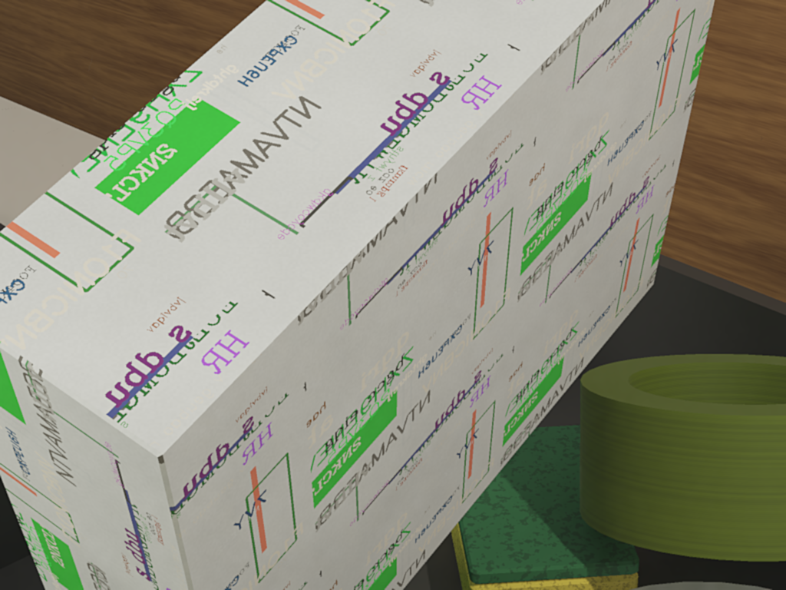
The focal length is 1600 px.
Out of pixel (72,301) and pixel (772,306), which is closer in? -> Pixel (72,301)
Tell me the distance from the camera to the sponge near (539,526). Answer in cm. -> Approx. 58.4 centimeters
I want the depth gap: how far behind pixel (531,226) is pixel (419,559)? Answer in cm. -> Approx. 6.8 centimeters
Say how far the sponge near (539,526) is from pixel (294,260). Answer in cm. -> Approx. 28.6 centimeters
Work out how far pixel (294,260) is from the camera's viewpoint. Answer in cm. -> Approx. 32.3 centimeters
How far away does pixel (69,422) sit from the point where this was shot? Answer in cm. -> Approx. 31.5 centimeters
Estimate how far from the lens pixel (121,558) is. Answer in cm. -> Approx. 35.6 centimeters
